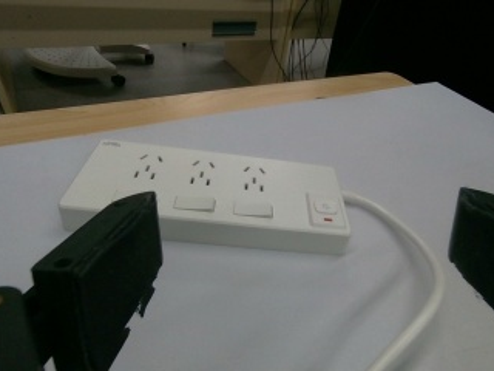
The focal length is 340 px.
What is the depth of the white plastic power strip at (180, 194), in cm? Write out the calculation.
True span ≈ 21.1 cm
Edges: (73, 183), (345, 211)
Span in the image = √((345 - 73)² + (211 - 183)²) = 273 px
Depth = focal length × true span / span in the image = 340 × 21.1 / 273 = 26.3 cm
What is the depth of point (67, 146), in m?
0.316
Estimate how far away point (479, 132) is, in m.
0.492
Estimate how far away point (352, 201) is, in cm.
31.5
